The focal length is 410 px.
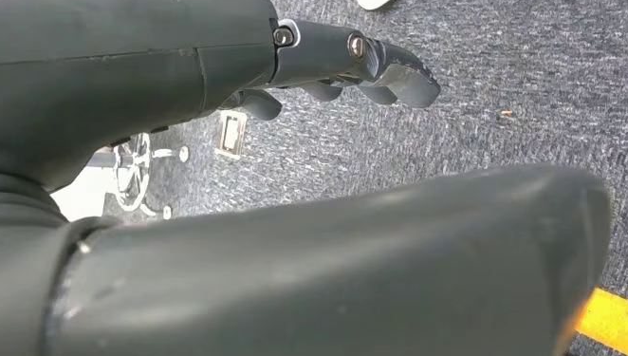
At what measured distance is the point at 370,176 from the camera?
2.304 ft

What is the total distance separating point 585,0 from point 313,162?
0.491 m

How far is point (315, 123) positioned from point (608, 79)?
47.6cm

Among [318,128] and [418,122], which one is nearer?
[418,122]

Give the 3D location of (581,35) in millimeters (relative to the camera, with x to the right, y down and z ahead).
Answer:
(315, -168, 481)

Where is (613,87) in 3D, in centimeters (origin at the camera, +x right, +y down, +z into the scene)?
(33.4, -10.1, 45.8)

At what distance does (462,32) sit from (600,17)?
16.8 centimetres

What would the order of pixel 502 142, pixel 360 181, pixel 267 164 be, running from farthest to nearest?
pixel 267 164, pixel 360 181, pixel 502 142

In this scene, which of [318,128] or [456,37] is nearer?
[456,37]

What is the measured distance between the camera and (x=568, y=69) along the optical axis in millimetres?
490

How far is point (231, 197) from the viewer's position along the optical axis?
1.006m

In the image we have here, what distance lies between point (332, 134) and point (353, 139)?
0.173ft

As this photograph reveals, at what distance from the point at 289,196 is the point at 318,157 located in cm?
11.3

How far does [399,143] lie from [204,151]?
24.69 inches

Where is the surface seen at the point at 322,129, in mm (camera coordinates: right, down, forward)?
(15, -93, 790)

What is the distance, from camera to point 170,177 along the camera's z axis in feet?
4.137

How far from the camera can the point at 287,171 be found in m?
0.861

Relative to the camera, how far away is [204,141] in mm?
1112

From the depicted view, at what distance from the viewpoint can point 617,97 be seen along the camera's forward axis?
1.495ft

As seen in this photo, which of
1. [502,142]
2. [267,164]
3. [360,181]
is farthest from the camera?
[267,164]

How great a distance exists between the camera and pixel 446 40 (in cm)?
60.5

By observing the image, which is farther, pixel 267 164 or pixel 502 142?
pixel 267 164

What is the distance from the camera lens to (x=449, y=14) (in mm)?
603
